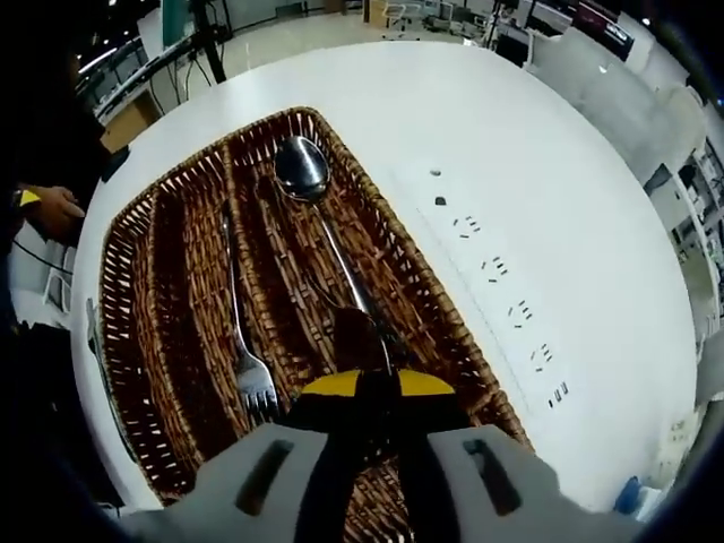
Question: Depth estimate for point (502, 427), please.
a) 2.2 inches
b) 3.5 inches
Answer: b

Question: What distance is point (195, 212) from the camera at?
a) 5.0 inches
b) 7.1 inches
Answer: b

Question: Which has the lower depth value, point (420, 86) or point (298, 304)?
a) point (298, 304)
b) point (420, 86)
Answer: a

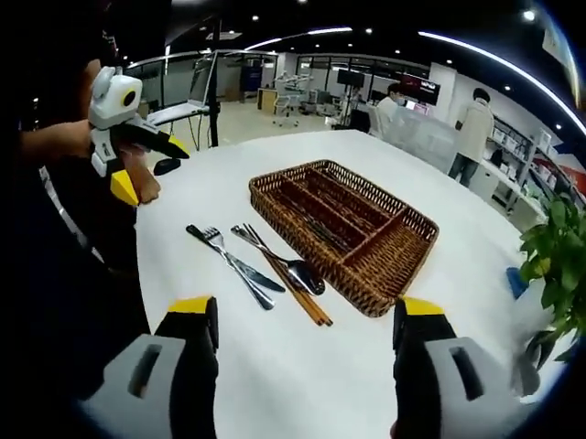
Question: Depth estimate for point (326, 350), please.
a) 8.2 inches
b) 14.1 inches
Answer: a

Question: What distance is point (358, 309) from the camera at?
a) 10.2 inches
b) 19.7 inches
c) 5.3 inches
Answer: a

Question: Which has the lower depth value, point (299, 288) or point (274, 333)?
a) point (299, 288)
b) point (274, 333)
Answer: b

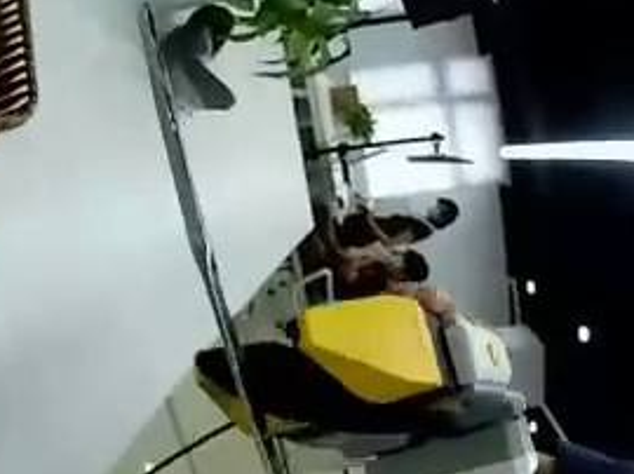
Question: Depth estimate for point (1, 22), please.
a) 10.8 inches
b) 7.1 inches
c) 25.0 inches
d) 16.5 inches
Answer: a

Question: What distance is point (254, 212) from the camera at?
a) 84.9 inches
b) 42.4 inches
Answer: b

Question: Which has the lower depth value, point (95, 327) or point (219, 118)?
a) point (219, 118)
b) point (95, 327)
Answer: b

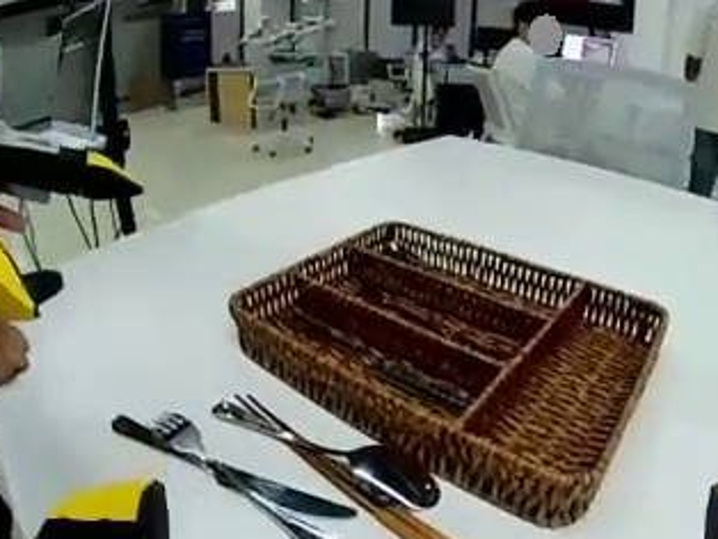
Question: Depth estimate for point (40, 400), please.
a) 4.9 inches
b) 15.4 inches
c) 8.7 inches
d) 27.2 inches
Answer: b

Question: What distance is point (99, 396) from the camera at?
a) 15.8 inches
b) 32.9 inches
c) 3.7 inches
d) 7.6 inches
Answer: a

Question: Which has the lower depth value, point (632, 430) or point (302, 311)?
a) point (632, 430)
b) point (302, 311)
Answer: a

